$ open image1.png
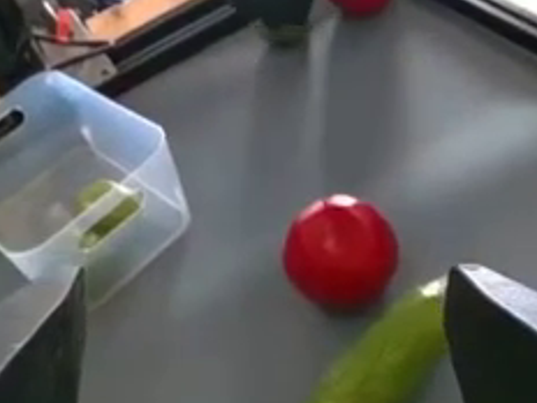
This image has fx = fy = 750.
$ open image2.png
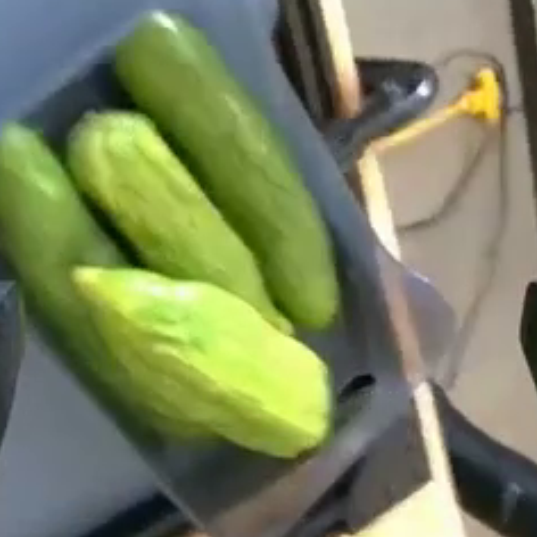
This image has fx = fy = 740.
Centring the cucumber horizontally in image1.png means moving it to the left.
